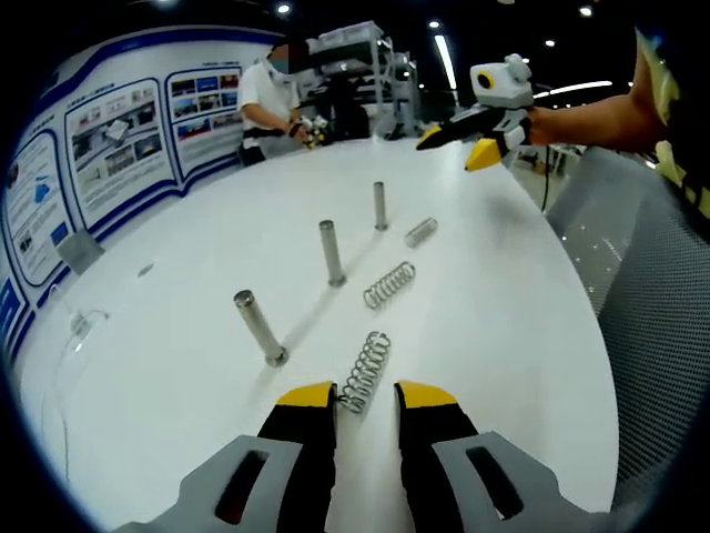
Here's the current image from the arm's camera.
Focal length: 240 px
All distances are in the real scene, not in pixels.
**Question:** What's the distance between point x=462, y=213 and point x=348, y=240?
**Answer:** Approx. 16.9cm.

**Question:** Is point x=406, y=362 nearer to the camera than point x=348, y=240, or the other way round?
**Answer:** Point x=406, y=362.

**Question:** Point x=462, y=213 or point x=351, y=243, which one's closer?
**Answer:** Point x=351, y=243.

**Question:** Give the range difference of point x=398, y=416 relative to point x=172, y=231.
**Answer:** Approx. -29.5cm.

